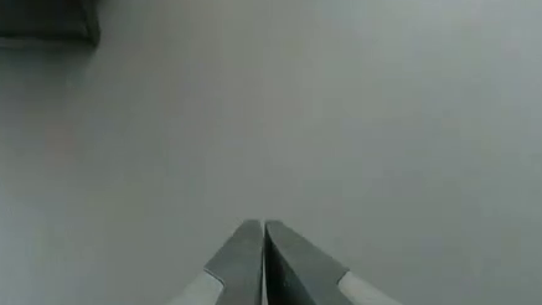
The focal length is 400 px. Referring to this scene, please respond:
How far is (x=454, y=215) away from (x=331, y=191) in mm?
44

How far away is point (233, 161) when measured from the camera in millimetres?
158

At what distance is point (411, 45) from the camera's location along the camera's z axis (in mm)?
207

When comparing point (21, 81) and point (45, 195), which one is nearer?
point (45, 195)

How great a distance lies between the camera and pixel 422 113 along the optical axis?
0.591 ft

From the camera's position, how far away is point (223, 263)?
0.076m

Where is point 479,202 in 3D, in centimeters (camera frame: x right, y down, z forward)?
(7.6, 1.9, 15.6)

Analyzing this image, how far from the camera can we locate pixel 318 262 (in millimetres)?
79

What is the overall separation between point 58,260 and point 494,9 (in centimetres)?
24.3

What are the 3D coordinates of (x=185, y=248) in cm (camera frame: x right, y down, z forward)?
(-2.9, 3.3, 13.4)

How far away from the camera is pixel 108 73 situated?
0.592ft

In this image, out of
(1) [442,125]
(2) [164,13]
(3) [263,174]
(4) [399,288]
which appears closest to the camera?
(4) [399,288]

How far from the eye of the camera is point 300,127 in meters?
0.171

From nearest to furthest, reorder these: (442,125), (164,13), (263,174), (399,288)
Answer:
(399,288) → (263,174) → (442,125) → (164,13)

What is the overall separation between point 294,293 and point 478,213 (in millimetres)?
106

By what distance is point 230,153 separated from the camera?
0.525 feet

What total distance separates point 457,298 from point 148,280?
0.099m

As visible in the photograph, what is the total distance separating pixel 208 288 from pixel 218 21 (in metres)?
0.169

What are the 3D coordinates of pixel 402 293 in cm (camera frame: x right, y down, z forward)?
(4.2, 4.5, 13.3)

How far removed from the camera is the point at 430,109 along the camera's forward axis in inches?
7.17

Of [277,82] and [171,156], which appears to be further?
[277,82]

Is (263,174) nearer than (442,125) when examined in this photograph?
Yes

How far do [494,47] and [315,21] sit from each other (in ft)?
0.287
